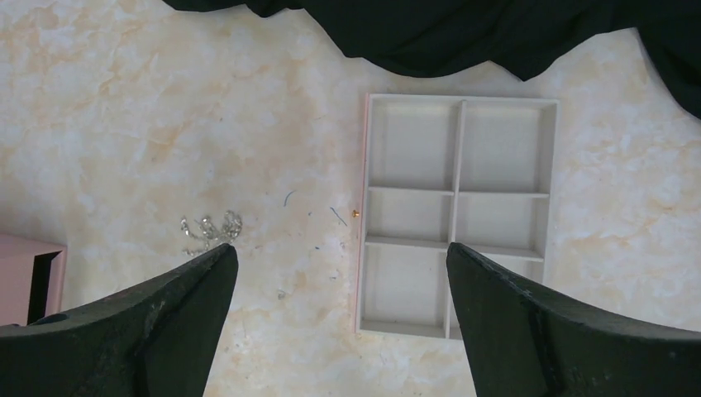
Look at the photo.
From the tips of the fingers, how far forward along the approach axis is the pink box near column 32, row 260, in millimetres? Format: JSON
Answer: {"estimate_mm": 108}
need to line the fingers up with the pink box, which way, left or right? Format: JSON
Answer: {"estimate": "left"}
